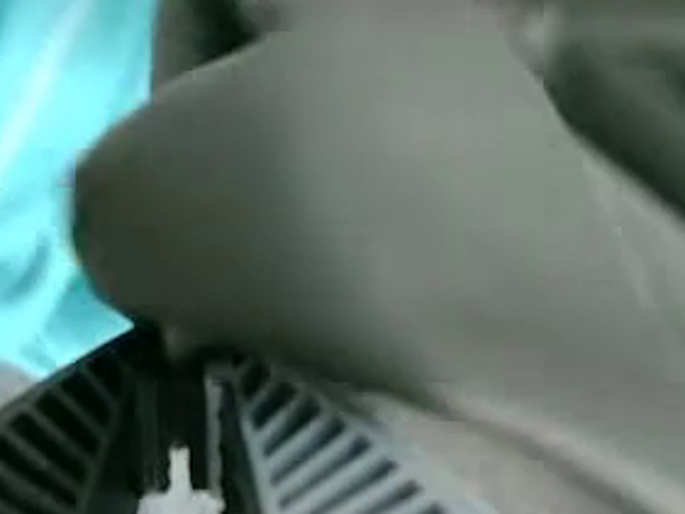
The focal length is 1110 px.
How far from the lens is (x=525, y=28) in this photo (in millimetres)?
246

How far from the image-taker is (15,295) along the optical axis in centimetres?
20.4

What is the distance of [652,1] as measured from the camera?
253mm

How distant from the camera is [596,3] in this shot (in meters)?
0.25

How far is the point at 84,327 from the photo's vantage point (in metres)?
0.21

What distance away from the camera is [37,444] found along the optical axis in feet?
0.35

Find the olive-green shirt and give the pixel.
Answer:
(427, 213)

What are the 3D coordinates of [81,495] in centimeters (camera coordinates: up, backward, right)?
(-2.2, -10.1, -2.4)

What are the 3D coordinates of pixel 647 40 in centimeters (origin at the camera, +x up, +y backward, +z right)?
(4.9, -25.4, 6.7)

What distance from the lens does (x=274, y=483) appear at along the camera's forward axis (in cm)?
10.1

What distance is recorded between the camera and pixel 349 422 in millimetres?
108
